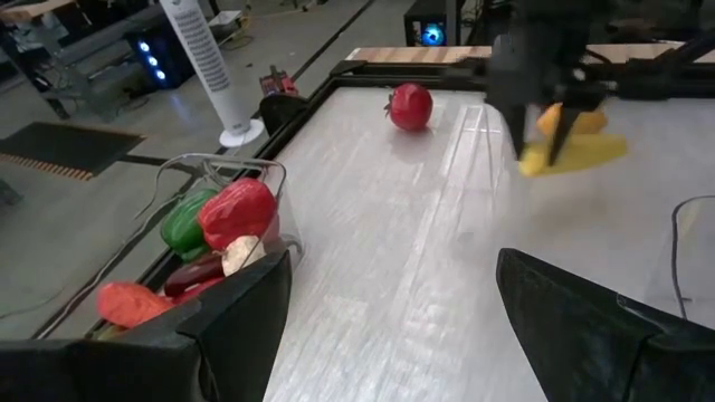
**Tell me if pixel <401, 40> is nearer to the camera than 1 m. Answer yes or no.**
No

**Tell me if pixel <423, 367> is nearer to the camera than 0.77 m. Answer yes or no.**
Yes

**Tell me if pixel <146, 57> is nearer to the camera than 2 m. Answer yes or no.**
No

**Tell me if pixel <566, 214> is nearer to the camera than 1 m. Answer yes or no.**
Yes

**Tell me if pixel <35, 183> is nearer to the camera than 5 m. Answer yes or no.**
Yes

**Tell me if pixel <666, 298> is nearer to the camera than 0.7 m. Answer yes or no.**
Yes

